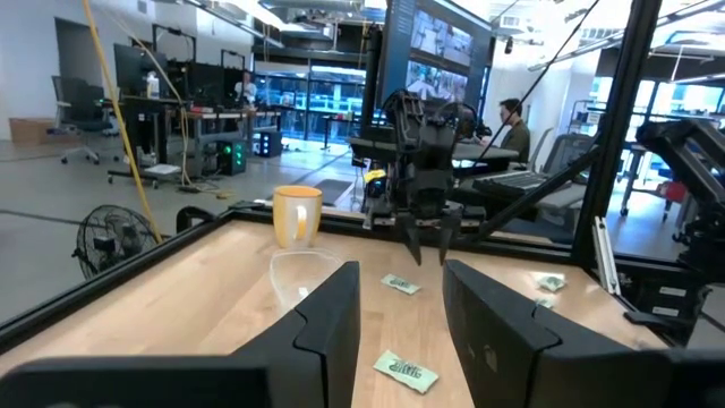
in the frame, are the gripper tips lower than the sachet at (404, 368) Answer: No.
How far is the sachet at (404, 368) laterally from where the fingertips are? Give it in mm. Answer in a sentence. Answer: To line the gripper up with the sachet at (404, 368), it needs to move 29 mm right.
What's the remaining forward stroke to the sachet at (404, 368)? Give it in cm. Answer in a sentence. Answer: For the fingertips to be even with the sachet at (404, 368), the arm must advance 20.0 cm.
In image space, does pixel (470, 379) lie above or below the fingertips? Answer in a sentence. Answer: Pixel (470, 379) appears below the fingertips in the photo.
